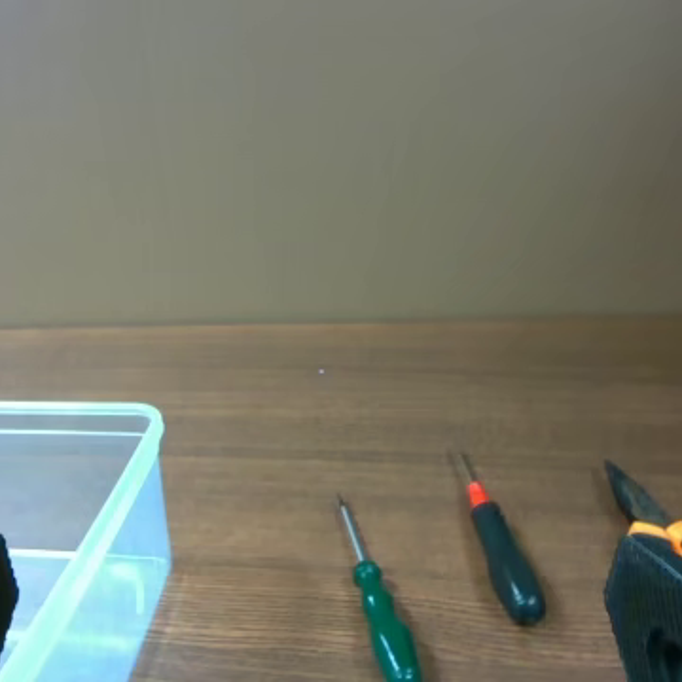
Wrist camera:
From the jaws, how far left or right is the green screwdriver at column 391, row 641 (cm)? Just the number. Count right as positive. 3.5
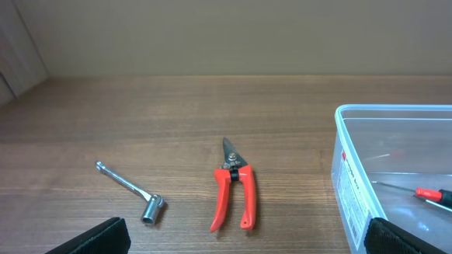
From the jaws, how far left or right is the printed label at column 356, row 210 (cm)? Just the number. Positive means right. 8.9
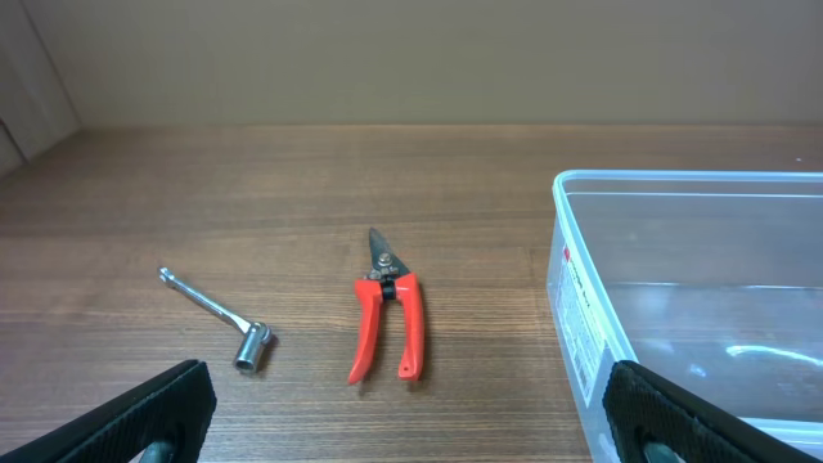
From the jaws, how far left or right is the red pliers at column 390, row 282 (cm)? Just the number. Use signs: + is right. -1.9
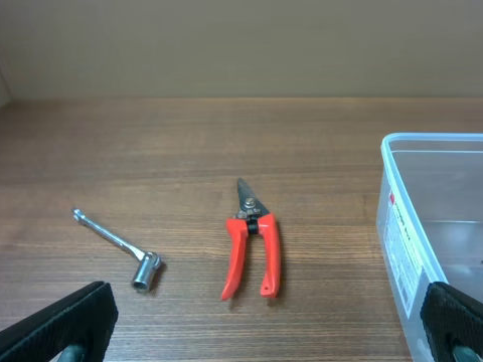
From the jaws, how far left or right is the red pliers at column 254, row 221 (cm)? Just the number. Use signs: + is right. -1.9
